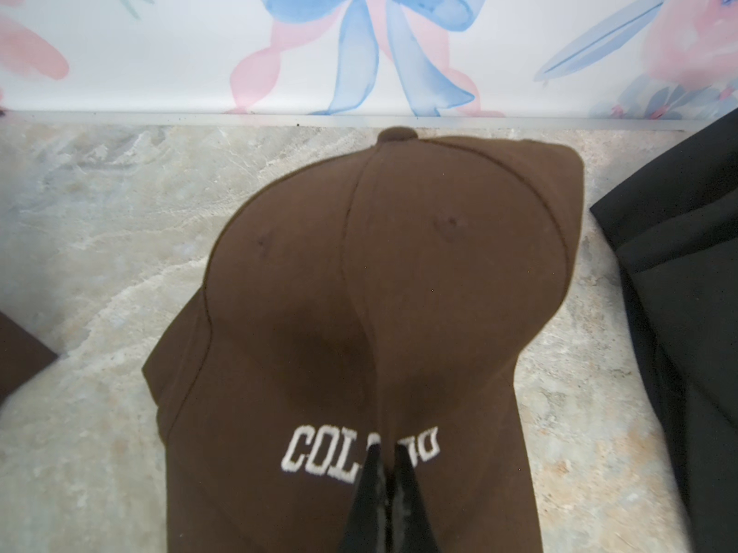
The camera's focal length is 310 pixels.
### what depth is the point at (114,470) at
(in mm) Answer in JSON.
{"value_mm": 149}

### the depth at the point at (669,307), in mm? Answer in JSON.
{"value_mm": 153}

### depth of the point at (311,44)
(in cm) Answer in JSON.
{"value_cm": 21.2}

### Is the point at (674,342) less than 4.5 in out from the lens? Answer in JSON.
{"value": false}

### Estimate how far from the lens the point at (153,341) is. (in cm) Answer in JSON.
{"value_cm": 16.9}

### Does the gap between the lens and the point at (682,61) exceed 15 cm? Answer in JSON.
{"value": true}

